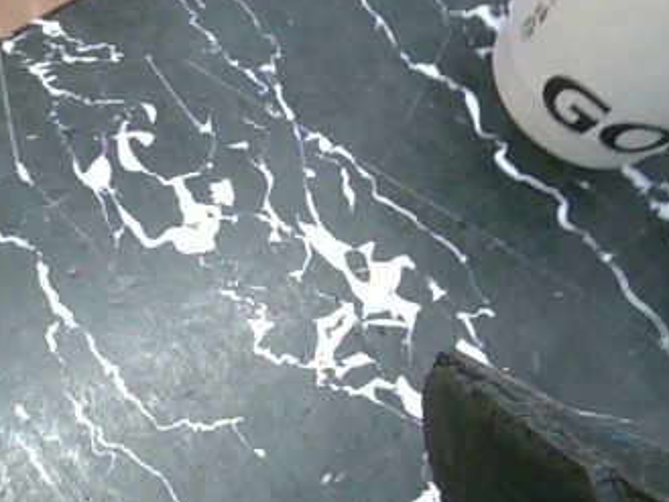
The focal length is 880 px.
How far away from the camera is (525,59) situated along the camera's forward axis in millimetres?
259

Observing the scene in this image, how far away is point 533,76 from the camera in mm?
257

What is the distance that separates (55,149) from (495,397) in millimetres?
148

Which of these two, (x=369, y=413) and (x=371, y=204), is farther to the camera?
(x=371, y=204)

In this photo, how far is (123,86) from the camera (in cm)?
24.1

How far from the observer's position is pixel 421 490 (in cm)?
22.8

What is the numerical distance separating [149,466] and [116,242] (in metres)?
0.058

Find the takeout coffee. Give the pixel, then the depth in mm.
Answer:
(629,11), 219 mm

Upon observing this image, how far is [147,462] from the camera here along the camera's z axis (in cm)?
20.8

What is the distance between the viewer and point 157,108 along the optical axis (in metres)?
0.242

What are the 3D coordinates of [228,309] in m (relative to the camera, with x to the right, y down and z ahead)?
(-0.028, 0.015, 0.228)

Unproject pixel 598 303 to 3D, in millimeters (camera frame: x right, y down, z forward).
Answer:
(72, 15, 264)

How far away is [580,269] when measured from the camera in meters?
0.266

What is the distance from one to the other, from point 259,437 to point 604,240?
120mm

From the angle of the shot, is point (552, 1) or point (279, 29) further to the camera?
point (279, 29)

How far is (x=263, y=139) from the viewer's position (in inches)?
9.78

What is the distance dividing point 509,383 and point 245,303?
10.9 cm
